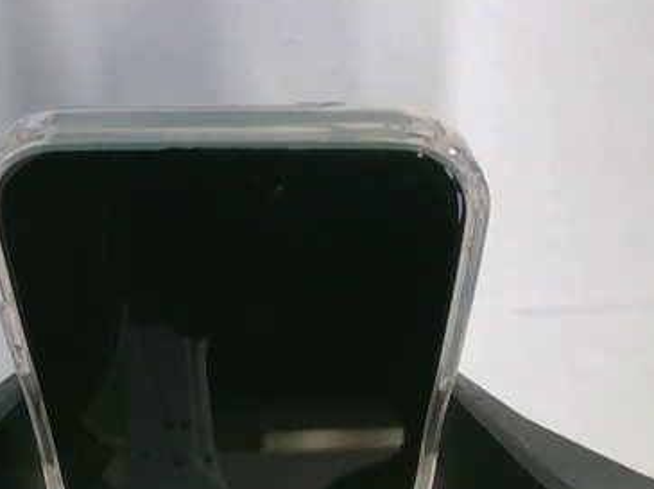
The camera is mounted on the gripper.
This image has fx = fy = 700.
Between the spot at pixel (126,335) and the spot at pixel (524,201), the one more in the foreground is the spot at pixel (126,335).
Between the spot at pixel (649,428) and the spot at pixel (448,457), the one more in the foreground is the spot at pixel (448,457).
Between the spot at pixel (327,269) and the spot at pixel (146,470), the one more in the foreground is the spot at pixel (327,269).
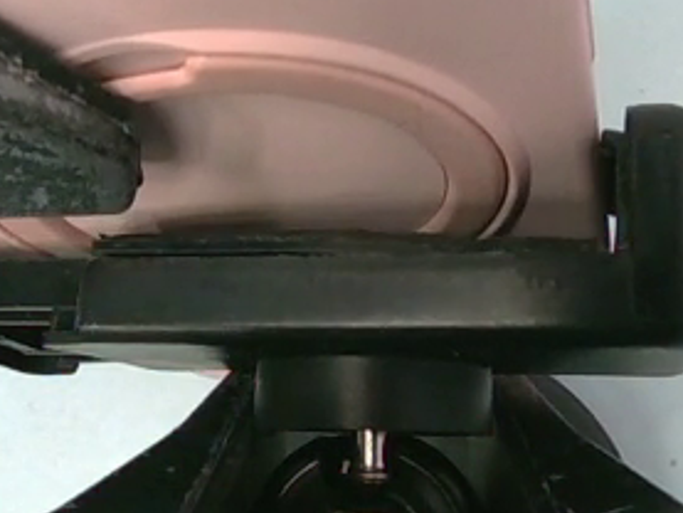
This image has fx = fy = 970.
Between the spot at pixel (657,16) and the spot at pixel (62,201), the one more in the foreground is the spot at pixel (62,201).
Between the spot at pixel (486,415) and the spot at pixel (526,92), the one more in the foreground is the spot at pixel (526,92).
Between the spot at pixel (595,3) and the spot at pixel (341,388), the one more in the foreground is the spot at pixel (341,388).
